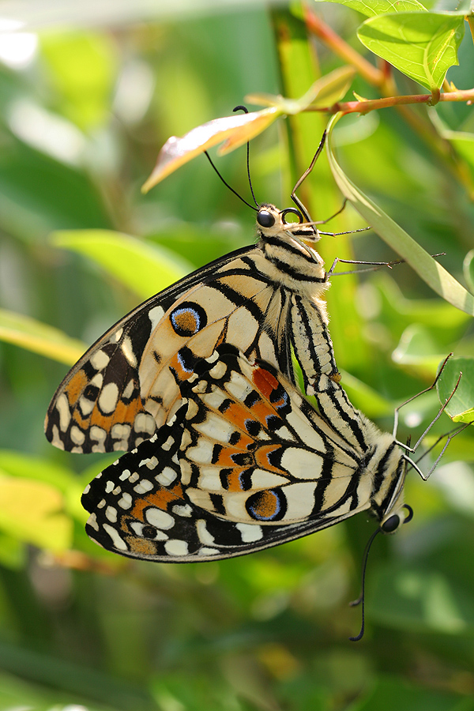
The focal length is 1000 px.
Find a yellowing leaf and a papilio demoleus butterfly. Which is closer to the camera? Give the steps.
Yellowing leaf: at (208, 140), depth ≈ 11.7 cm
Papilio demoleus butterfly: at (243, 469), depth ≈ 15.5 cm
Depths: 11.7 < 15.5
Closer: yellowing leaf
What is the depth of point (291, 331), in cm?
15.4
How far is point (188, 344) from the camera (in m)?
0.157
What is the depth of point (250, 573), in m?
0.186
